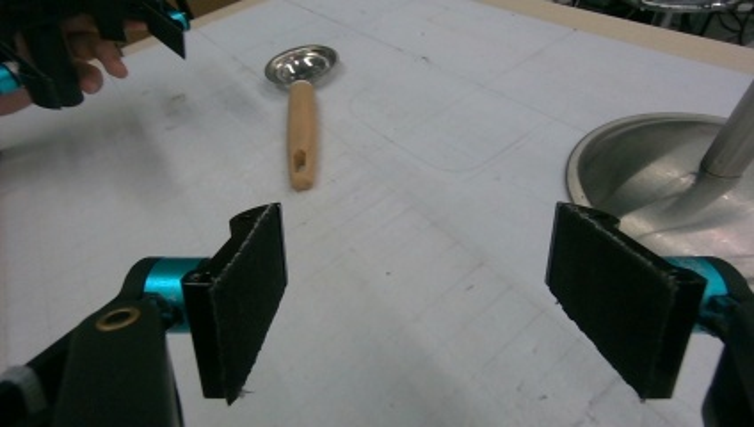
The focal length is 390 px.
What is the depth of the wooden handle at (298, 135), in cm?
28.2
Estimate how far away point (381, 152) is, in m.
0.288
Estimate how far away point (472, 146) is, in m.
0.276
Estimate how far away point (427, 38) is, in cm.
40.4
